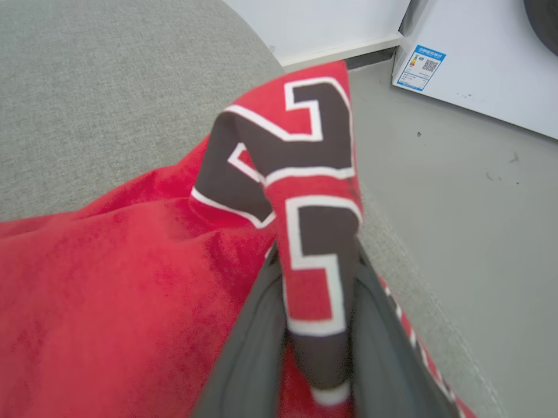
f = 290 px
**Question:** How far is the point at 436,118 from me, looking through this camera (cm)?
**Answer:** Approx. 71 centimetres.

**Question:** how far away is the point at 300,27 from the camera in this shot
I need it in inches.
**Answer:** Approx. 23 inches.

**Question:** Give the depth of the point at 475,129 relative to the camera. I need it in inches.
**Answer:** Approx. 27 inches.

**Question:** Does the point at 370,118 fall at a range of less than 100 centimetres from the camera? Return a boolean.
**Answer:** True

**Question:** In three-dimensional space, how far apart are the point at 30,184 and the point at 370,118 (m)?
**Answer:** Approx. 0.67 metres.

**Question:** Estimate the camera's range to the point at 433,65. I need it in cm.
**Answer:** Approx. 63 centimetres.

